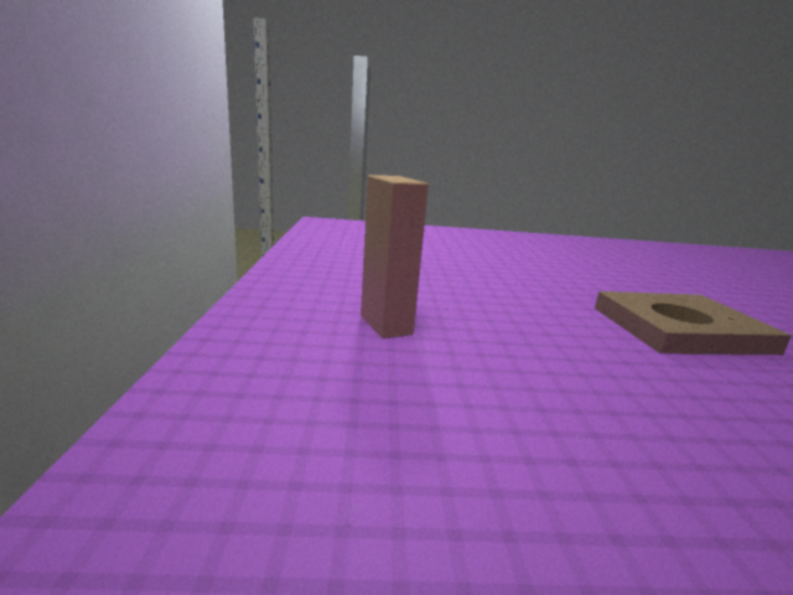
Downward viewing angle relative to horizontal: 20 deg
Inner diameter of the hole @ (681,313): 0.045 m
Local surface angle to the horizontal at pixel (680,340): 89 deg
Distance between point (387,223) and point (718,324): 0.275 m
